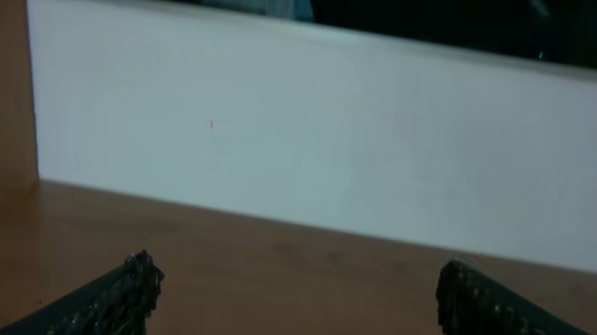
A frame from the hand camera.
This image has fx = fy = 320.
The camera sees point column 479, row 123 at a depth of 58.4 centimetres.
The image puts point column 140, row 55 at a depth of 58.3 centimetres.
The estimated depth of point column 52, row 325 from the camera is 6.1 centimetres.
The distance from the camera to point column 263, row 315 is 39.3 centimetres.
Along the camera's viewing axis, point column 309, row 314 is 40.8 centimetres out.
